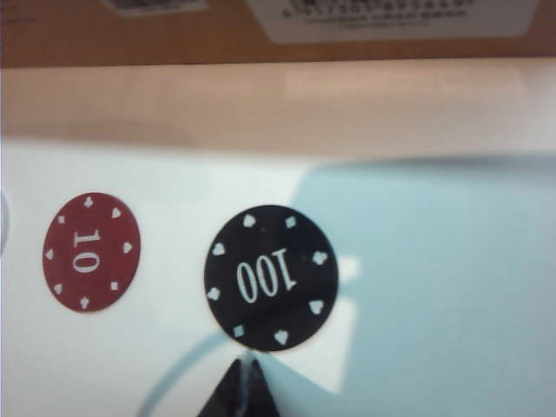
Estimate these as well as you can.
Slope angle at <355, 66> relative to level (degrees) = 0°
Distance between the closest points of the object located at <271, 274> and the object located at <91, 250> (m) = 0.024 metres
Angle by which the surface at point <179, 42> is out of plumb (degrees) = 3°
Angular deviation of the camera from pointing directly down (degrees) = 22°
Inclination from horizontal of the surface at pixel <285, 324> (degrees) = 1°
